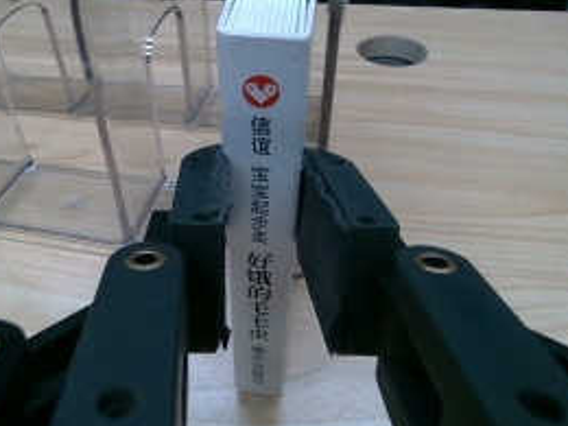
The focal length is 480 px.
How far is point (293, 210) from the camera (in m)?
0.098
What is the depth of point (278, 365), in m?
0.150
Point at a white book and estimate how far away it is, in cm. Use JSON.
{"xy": [267, 14], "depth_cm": 8.2}
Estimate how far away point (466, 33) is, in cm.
36.3
